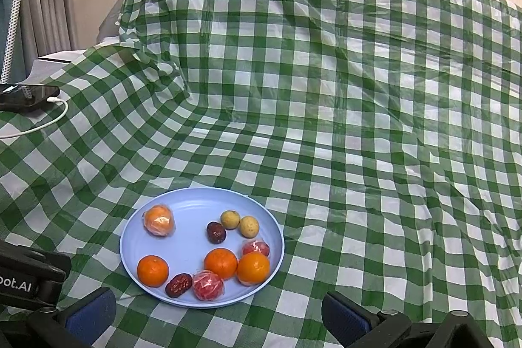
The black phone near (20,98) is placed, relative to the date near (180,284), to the left in this shot.
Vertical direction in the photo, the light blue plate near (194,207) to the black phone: up.
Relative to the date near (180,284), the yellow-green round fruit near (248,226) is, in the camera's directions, 0.079 metres to the right, 0.060 metres up and 0.070 metres forward.
